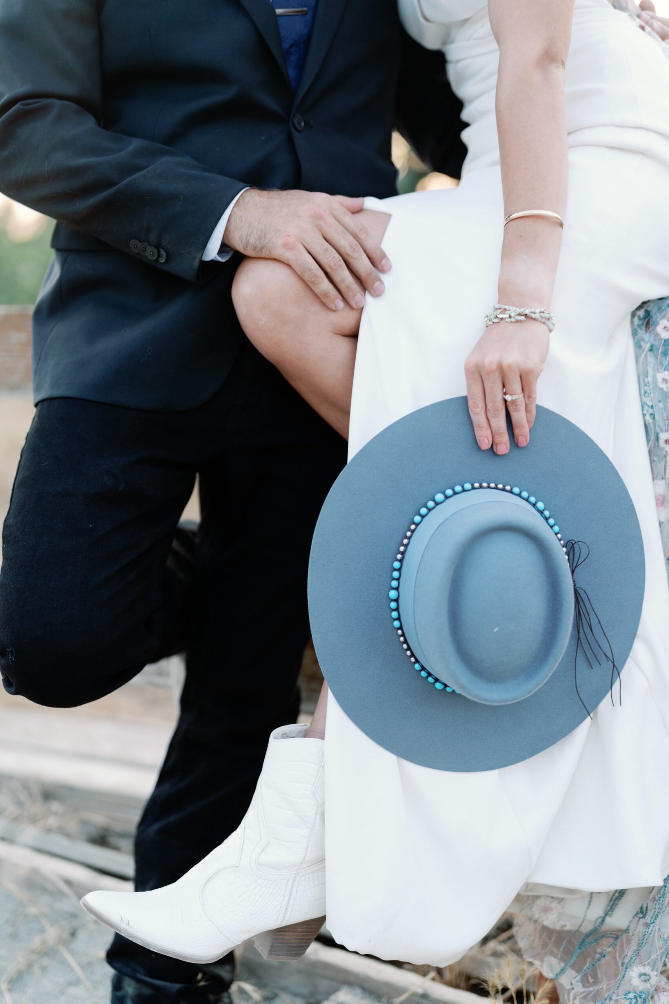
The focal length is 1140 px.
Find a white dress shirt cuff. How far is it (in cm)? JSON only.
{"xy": [217, 237], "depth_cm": 130.2}
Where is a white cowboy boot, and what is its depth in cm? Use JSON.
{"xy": [244, 872], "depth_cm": 119.8}
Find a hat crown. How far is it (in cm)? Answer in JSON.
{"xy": [486, 597], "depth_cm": 106.7}
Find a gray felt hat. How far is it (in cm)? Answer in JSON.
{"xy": [475, 587], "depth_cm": 107.1}
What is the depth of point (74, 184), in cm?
133.2
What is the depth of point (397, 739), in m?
1.154
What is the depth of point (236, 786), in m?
1.597
